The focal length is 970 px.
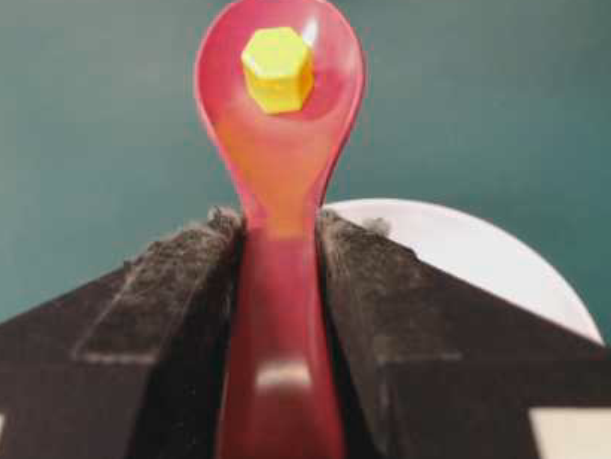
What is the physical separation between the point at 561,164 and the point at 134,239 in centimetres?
20.5

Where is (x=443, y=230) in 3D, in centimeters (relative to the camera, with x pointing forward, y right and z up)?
(37.2, 5.3, 0.0)

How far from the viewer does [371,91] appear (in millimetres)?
500

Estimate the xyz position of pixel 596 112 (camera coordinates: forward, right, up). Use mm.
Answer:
(481, 145, 58)

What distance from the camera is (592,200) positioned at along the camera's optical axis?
44.9 cm

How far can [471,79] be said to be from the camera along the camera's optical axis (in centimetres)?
50.1

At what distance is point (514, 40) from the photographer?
1.695ft

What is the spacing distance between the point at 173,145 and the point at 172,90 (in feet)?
0.130

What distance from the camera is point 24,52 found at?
53.4 cm

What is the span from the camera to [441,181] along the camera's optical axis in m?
0.460

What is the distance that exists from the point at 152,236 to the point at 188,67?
11.4 cm

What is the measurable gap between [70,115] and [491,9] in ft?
0.771

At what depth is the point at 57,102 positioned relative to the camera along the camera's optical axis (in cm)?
51.0

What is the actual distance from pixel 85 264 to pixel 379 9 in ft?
0.722

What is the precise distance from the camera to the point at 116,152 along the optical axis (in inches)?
19.10

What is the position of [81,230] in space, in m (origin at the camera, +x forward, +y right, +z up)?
(0.456, -0.106, 0.000)

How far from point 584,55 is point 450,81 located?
0.238 ft

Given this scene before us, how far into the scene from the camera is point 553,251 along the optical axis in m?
0.432
